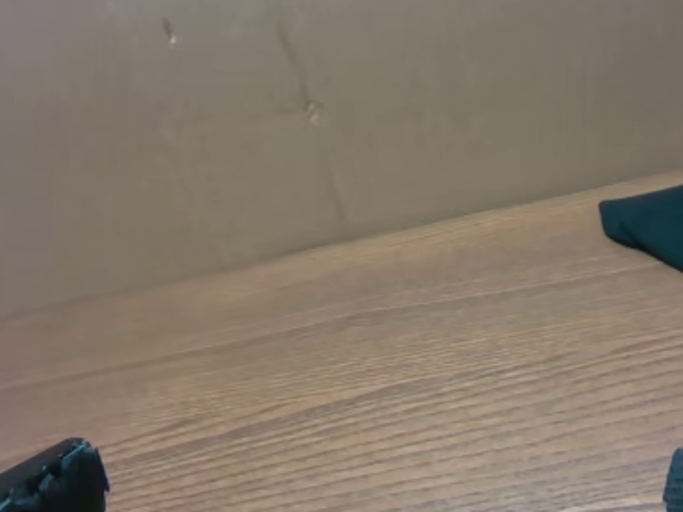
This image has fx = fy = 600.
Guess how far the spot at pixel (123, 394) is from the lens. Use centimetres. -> roughly 50.9 cm
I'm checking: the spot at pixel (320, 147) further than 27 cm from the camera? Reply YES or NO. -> YES
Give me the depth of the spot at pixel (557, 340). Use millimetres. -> roughly 402 mm
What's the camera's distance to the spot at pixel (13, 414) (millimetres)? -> roughly 531 mm
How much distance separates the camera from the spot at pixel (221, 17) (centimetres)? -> roughly 56.3 cm
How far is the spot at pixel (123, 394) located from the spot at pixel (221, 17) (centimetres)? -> roughly 34.6 cm
